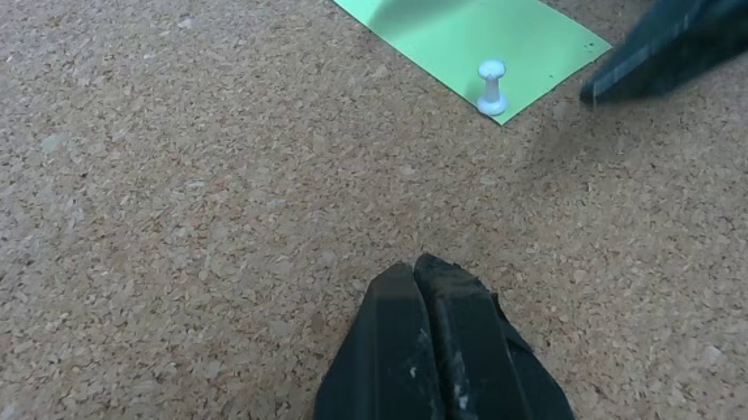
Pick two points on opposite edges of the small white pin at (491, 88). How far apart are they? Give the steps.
Real span ≈ 1.4 cm
Edge pixels: (491, 60), (491, 116)
Span in the image = 116 − 60 = 56 px
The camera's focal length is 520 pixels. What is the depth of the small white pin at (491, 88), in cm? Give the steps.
Depth = focal length × real span ÷ span in the image = 520 × 1.4 ÷ 56 = 13.0 cm
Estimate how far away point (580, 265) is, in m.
0.110
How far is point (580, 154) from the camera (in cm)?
12.7
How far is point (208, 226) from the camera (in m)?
0.114
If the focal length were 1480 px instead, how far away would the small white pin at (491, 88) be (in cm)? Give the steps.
Depth = focal length × real span ÷ span in the image = 1480 × 1.4 ÷ 56 = 37.0 cm
